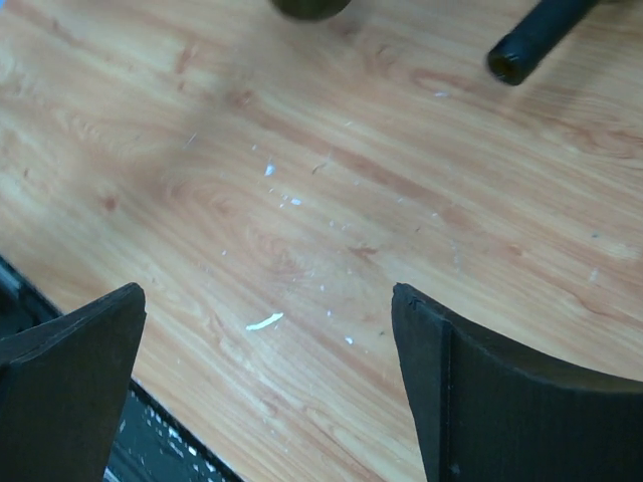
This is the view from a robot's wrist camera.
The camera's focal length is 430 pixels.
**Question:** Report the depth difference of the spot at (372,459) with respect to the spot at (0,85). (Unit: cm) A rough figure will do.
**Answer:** -19 cm

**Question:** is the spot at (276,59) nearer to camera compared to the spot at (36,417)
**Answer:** No

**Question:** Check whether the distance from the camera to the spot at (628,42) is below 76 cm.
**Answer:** Yes

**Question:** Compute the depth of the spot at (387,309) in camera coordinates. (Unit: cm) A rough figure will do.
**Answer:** 34 cm

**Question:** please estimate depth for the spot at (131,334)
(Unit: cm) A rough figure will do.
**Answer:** 13 cm

